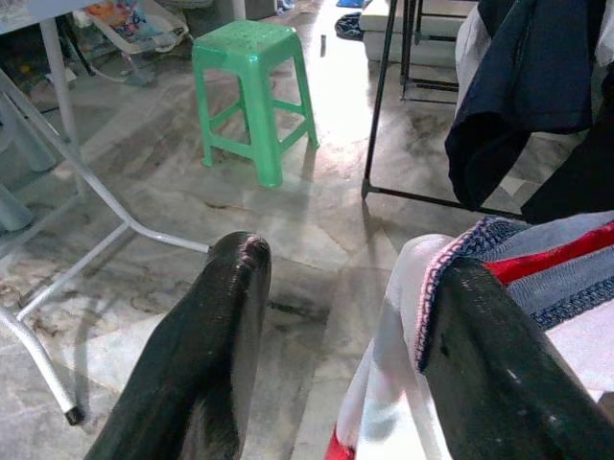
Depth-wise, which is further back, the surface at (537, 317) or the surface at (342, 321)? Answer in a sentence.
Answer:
Between the surface at (537, 317) and the surface at (342, 321), the greater distance from the camera belongs to the surface at (342, 321).
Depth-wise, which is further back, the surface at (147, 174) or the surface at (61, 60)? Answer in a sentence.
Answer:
Between the surface at (147, 174) and the surface at (61, 60), the greater distance from the camera belongs to the surface at (147, 174).
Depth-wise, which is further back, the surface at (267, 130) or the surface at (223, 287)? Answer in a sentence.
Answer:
Between the surface at (267, 130) and the surface at (223, 287), the greater distance from the camera belongs to the surface at (267, 130).
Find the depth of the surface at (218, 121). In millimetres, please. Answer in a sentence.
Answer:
The camera sees the surface at (218, 121) at a depth of 1365 millimeters.
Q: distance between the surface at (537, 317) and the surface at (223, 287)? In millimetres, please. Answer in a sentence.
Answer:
The 3D distance between the surface at (537, 317) and the surface at (223, 287) comes to 77 millimeters.
